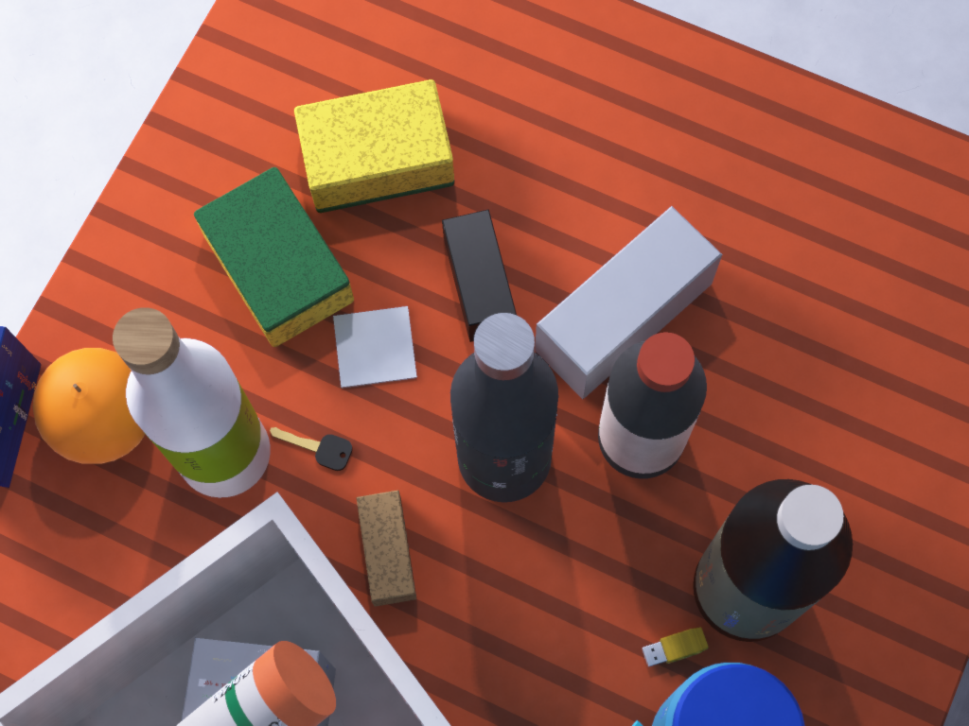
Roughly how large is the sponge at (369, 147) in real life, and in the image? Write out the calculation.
True span ≈ 9.4 cm
Edge pixels: (304, 160), (446, 132)
Span in the image = √((446 - 304)² + (160 - 132)²) = 145 px
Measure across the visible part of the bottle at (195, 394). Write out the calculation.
True span ≈ 5.9 cm
Edge pixels: (146, 435), (229, 366)
Span in the image = √((229 - 146)² + (435 - 366)²) = 108 px
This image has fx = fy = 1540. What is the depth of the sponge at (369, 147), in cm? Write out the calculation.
Distance = focal length × true span / span in the image = 1540 × 9.4 / 145 = 99.8 cm
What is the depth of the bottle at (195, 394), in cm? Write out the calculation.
Distance = focal length × true span / span in the image = 1540 × 5.9 / 108 = 84.1 cm
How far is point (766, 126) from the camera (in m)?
1.054
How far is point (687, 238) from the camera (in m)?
0.970
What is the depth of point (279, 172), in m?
1.007
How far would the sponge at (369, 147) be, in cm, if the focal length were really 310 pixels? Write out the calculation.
Distance = focal length × true span / span in the image = 310 × 9.4 / 145 = 20.1 cm
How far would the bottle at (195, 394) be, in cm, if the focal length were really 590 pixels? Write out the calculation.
Distance = focal length × true span / span in the image = 590 × 5.9 / 108 = 32.2 cm
